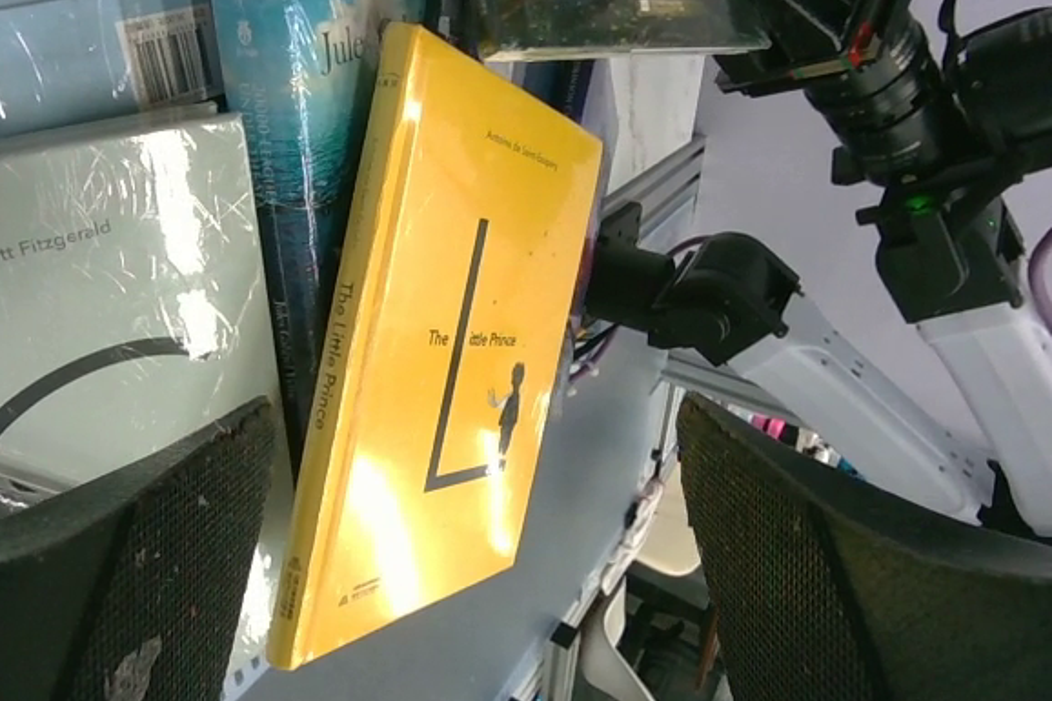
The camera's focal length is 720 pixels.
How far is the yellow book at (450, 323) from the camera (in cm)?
27.6
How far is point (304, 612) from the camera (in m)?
0.237
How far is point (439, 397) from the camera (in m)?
0.272
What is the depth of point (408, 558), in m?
0.279
